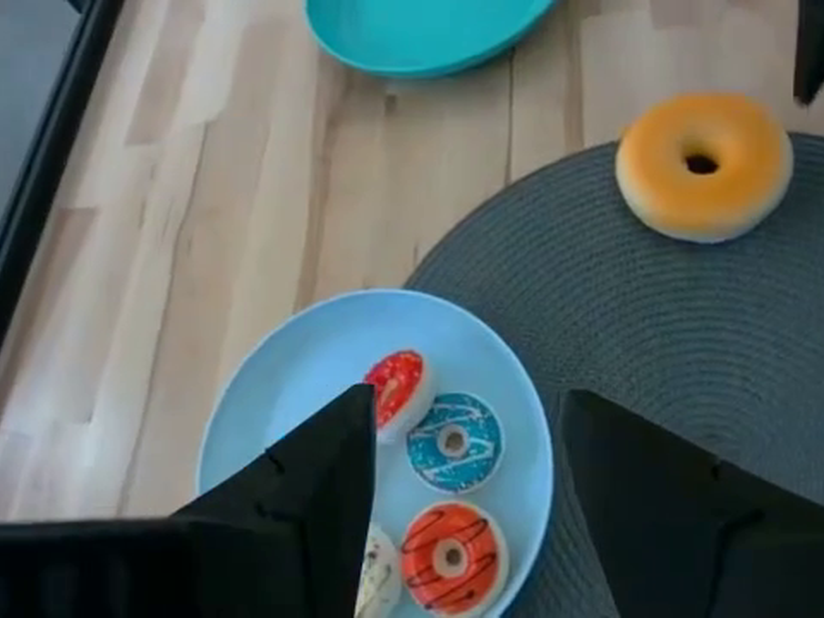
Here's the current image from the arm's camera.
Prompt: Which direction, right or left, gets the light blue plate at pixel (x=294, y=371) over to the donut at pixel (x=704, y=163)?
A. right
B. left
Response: A.

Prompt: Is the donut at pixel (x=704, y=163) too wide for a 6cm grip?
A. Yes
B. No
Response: A.

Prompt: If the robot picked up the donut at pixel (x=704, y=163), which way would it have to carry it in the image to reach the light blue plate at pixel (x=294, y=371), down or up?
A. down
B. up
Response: A.

